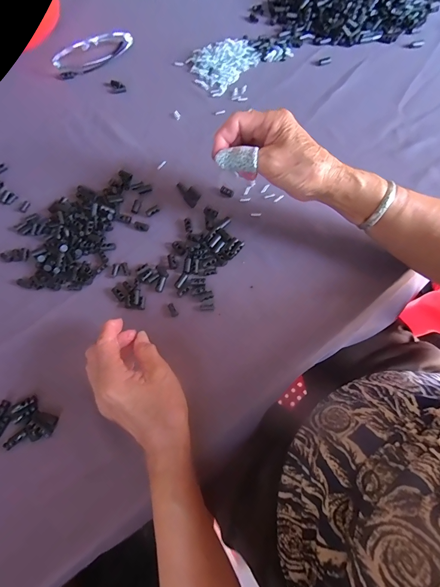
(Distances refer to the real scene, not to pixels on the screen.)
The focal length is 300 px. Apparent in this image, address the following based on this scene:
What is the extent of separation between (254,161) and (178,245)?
139mm

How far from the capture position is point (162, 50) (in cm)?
52.3

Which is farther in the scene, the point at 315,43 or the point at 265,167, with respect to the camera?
the point at 315,43

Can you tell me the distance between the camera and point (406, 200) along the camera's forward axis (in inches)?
11.70

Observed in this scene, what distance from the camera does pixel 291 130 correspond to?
0.288 metres

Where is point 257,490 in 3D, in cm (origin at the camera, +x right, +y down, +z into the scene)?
(5.3, 27.2, 41.4)

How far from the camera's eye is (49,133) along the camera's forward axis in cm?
45.3

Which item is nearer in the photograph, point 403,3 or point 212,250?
point 212,250

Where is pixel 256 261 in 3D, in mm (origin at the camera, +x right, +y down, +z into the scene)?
(46, -39, 370)

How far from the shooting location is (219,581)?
0.246 metres

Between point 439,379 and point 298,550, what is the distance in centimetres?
24.4

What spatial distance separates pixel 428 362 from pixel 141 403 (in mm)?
374

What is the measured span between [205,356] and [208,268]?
4.17 inches

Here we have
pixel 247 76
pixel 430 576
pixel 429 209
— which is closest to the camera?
pixel 430 576

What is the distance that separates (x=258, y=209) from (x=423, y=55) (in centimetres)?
40.2

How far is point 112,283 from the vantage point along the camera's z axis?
36.9 centimetres

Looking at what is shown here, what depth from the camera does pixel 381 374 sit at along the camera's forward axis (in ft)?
1.216

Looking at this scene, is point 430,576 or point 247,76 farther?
point 247,76

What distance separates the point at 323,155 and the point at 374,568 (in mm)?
332

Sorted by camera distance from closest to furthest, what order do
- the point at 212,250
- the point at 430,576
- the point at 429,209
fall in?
the point at 430,576
the point at 429,209
the point at 212,250

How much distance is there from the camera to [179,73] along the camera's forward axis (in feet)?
1.638

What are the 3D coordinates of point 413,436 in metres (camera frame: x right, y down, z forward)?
(0.175, 0.129, 0.270)

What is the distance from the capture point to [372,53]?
50.0 centimetres
